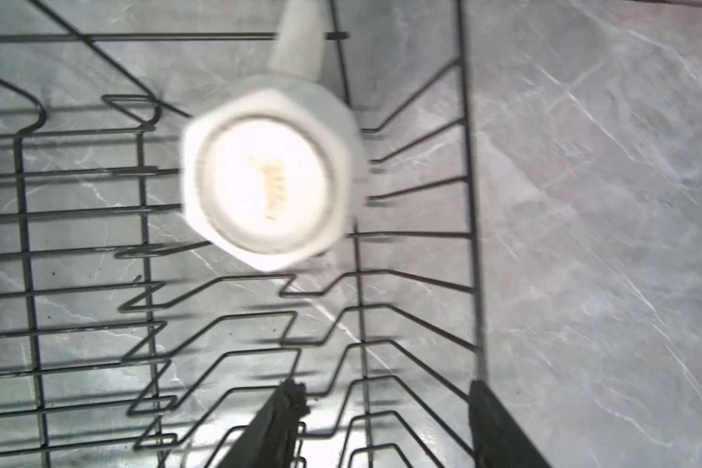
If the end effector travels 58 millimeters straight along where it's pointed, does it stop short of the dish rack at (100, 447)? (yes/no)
yes
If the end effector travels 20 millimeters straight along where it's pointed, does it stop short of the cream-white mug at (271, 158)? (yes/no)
yes
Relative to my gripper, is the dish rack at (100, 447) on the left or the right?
left
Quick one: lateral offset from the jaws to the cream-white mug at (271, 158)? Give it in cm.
3.5 to the left
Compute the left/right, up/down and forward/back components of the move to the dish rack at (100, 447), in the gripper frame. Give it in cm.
20.9 to the left / 16.3 down / 7.8 forward
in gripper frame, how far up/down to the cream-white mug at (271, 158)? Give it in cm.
5.7 up
